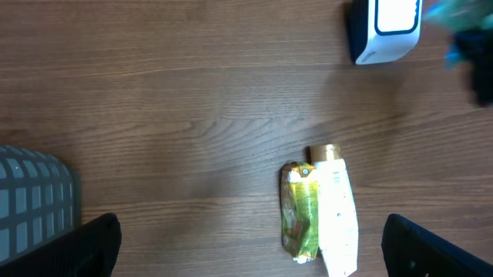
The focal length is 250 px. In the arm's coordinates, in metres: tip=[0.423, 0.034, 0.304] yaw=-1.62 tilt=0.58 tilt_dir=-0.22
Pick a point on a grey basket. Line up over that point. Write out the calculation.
Grey basket: pixel (40, 184)
Spot straight below the gripper: (225, 181)
Error right in the picture ≈ -0.213 m
Error up in the picture ≈ 0.002 m
Picture right, in the arm's axes = (cos(yaw), sin(yaw)) = (cos(-1.62), sin(-1.62)) = (-0.049, -0.999)
Picture up, in the arm's axes = (-sin(yaw), cos(yaw)) = (0.999, -0.049)
Move = error right · picture right + error up · picture up = -0.213 · (-0.049, -0.999) + 0.002 · (0.999, -0.049) = (0.012, 0.213) m
New position = tip + move = (0.423, 0.034) + (0.012, 0.213) = (0.435, 0.247) m
Length of the move = √(0.012² + 0.213²) = 0.213 m
Lined up already (within 0.02 m)? 0.213 ≥ 0.02, so no
